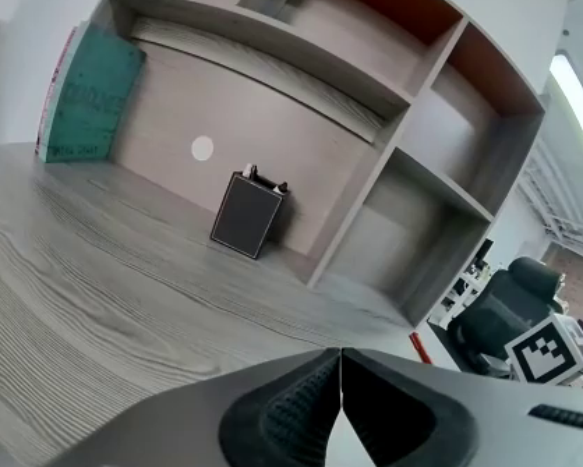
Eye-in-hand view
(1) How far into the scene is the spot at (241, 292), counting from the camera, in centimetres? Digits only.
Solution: 27.3
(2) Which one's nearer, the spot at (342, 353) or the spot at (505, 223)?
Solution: spot at (342, 353)
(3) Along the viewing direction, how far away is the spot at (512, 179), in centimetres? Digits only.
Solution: 26.1
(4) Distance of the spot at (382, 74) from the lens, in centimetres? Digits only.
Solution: 34.6
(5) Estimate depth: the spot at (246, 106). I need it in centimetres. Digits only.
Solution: 39.0
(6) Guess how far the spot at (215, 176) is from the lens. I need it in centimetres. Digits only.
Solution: 43.8
